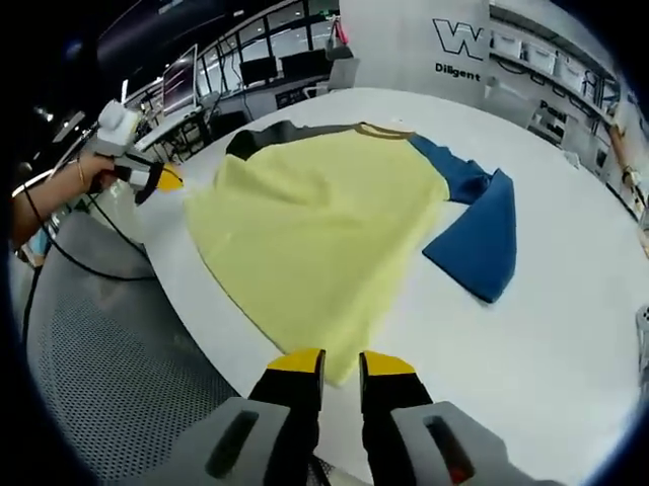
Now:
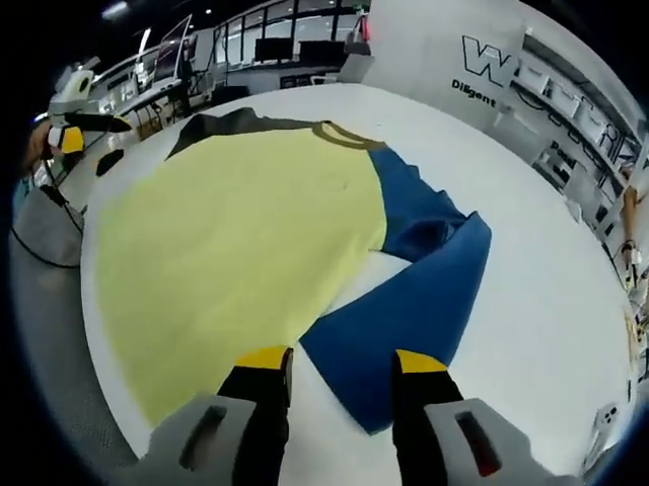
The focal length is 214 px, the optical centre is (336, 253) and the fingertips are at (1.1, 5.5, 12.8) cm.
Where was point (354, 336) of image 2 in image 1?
[456, 248]
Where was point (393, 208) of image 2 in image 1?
[447, 174]
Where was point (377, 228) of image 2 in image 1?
[443, 186]
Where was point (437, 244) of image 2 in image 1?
[482, 191]
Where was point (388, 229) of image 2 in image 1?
[449, 186]
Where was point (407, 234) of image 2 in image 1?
[461, 187]
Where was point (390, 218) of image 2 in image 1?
[448, 179]
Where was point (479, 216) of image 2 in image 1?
[501, 171]
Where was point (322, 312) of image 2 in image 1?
[428, 241]
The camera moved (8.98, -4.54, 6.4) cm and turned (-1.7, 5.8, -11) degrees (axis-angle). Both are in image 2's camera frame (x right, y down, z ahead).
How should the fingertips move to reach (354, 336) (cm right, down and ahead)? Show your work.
In image 1: (456, 248)
Lens distortion: too large to triangulate
Depth by eye ≈ 13.8 cm
Right of the camera ≈ 1.2 cm
Down from the camera ≈ 5.7 cm
From the fingertips = (right, down, depth) - fingertips = (1.2, 5.7, 13.8) - (1.1, 5.5, 12.8) = (0.1, 0.2, 1.0) cm
If I closed now, would that point be between the fingertips? maybe
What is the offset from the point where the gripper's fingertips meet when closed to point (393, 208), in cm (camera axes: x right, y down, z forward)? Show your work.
In image 1: (447, 174)
Lens distortion: too large to triangulate
Depth by eye ≈ 21.4 cm
Right of the camera ≈ 5.9 cm
Down from the camera ≈ -4.7 cm
From the fingertips = (right, down, depth) - fingertips = (5.9, -4.7, 21.4) - (1.1, 5.5, 12.8) = (4.8, -10.2, 8.6) cm
If I closed now, would that point be between the fingertips? no
